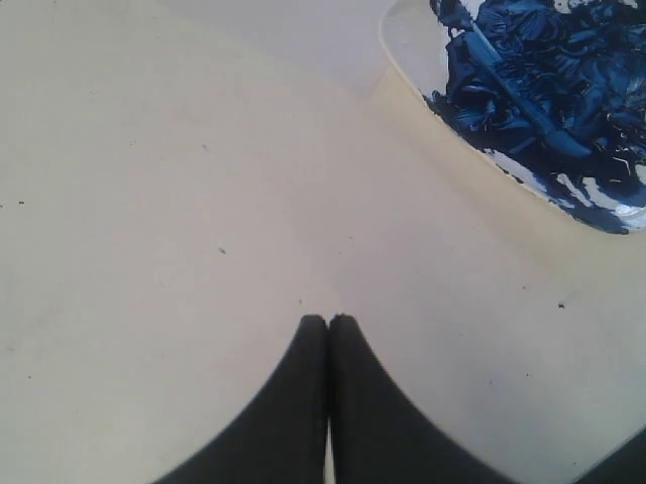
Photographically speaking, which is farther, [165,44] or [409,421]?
[165,44]

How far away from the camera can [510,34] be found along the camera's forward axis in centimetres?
38.1

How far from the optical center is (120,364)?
0.944 feet

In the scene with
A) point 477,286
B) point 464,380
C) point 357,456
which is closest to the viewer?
point 357,456

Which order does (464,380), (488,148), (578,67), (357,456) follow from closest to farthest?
(357,456)
(464,380)
(488,148)
(578,67)

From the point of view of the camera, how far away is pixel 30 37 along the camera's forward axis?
376 millimetres

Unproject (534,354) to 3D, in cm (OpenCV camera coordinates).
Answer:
(12.6, 8.0, 29.6)

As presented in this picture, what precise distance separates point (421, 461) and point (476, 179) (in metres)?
0.297

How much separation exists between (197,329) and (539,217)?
0.230 m

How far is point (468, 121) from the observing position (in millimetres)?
349

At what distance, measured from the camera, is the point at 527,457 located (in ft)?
0.900

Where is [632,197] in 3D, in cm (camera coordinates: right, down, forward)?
(20.4, -1.5, 33.0)

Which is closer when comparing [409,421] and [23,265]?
[409,421]

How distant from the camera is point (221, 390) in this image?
0.932 feet

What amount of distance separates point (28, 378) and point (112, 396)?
4.9 cm

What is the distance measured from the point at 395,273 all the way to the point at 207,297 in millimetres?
117

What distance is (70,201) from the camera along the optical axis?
1.068ft

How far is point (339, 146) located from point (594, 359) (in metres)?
0.206

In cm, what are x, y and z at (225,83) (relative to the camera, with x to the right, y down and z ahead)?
(-7.1, -10.0, 36.6)

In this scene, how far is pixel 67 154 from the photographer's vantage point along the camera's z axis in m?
0.339

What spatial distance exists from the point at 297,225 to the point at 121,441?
0.157 meters

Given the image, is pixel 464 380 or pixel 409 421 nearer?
pixel 409 421

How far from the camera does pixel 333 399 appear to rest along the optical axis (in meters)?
0.091
